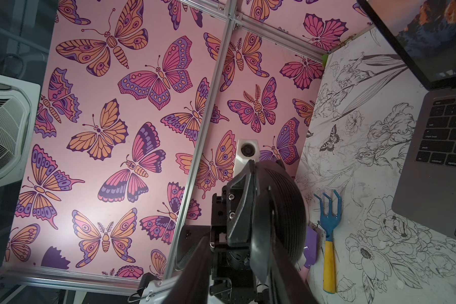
What depth does the camera see the fork at (inches)? -> 17.8
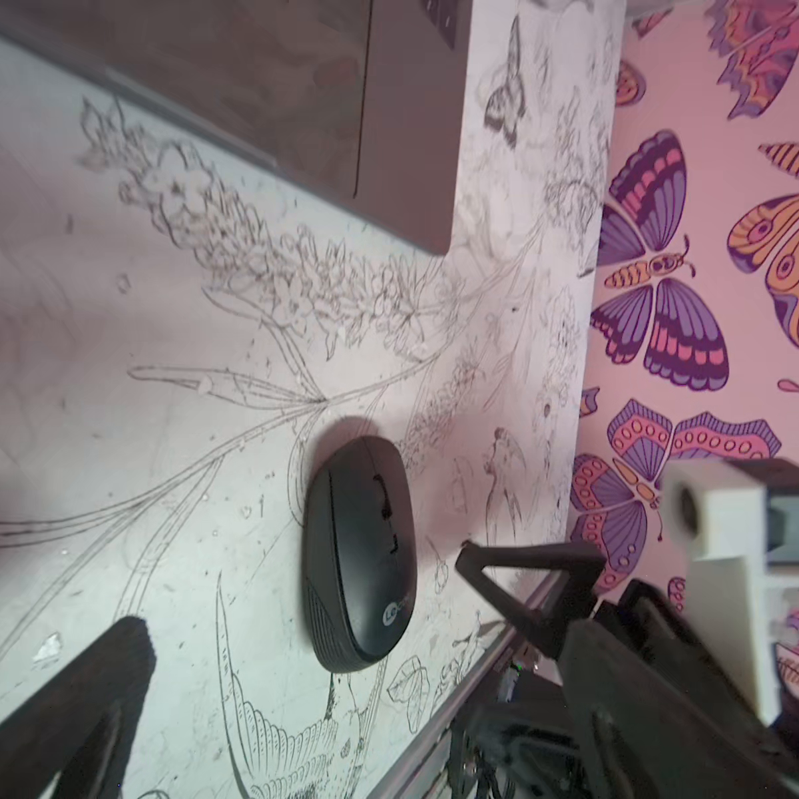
What depth does the camera see the black mouse at (inches)? -> 7.1
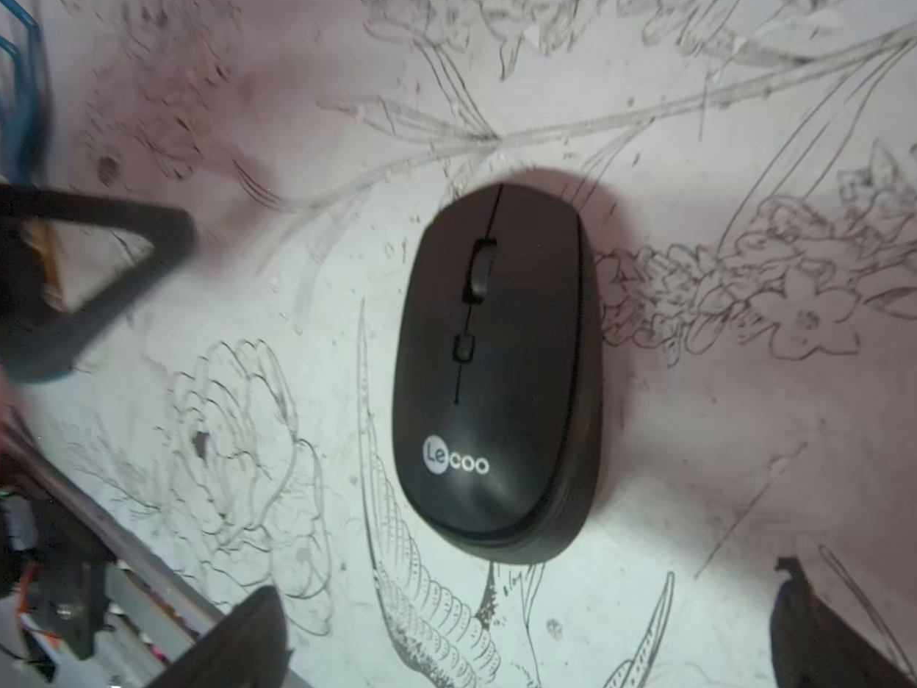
What depth does the camera see the black mouse at (inches)? -> 4.8
